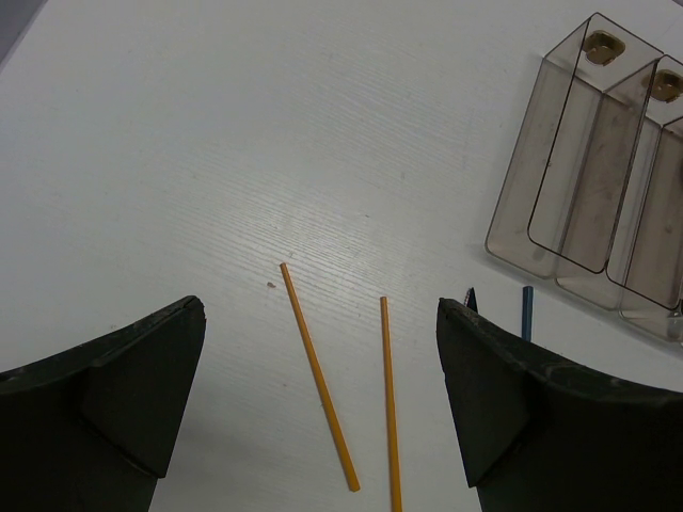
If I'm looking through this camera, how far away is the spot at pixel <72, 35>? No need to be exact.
roughly 33 cm
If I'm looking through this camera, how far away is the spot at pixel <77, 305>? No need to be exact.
roughly 31 cm
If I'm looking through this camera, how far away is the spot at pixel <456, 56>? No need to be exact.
roughly 41 cm
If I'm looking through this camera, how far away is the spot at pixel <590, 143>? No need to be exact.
roughly 43 cm
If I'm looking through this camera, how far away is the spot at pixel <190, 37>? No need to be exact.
roughly 35 cm
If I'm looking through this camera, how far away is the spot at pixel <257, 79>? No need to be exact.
roughly 36 cm
